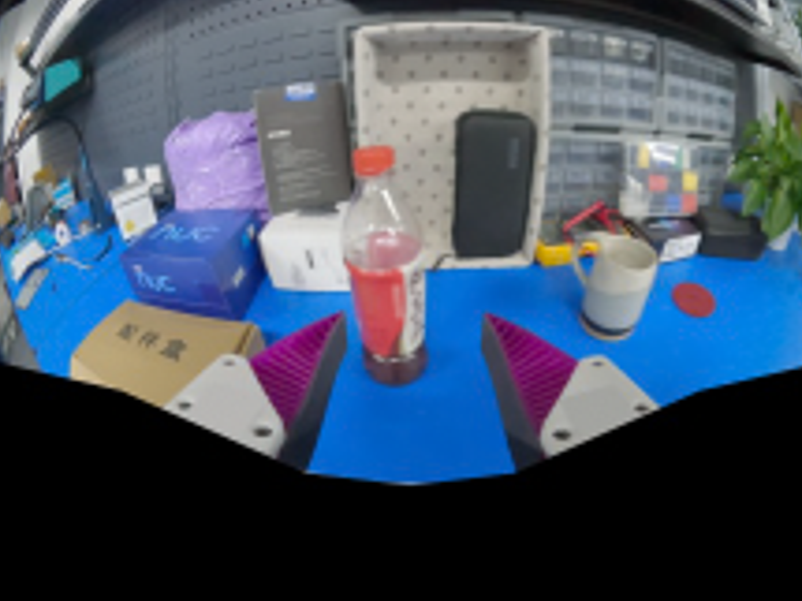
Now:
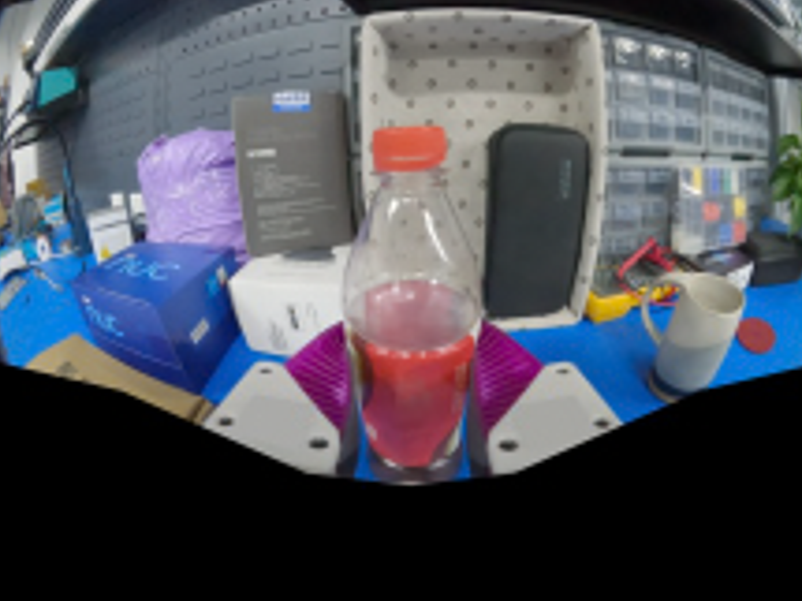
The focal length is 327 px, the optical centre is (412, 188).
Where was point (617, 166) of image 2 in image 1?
[568, 139]
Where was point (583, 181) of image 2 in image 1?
[528, 155]
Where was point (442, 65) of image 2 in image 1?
[420, 59]
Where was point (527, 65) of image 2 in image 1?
[490, 58]
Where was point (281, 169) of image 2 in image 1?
[295, 146]
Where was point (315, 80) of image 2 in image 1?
[315, 61]
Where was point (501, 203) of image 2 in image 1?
[463, 171]
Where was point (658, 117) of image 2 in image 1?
[609, 99]
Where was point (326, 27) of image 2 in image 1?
[322, 14]
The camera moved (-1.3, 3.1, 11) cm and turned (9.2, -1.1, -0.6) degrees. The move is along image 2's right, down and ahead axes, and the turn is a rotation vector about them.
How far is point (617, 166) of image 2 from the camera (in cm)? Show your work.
In image 1: (568, 139)
Lens distortion: too large to triangulate
Depth ≈ 37.9 cm
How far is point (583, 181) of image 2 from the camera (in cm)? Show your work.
In image 1: (528, 155)
Lens distortion: too large to triangulate
Depth ≈ 30.2 cm
